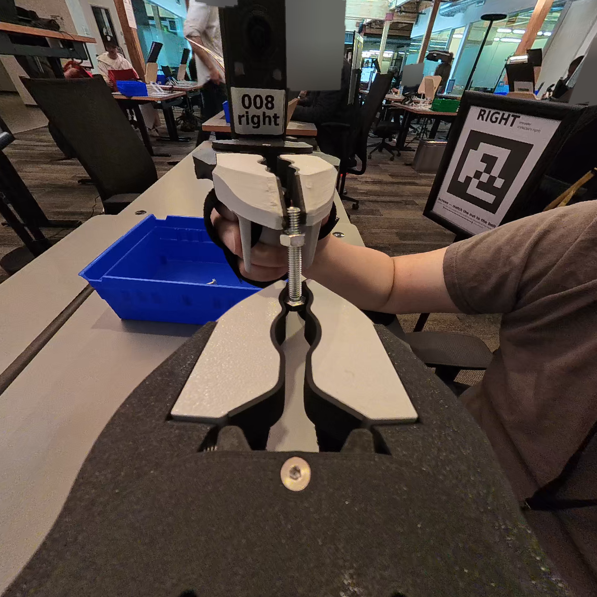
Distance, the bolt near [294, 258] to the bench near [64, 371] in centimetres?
Around 42.9 centimetres
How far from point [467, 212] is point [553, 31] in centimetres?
Around 738.6 centimetres
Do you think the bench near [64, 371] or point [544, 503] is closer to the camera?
Point [544, 503]
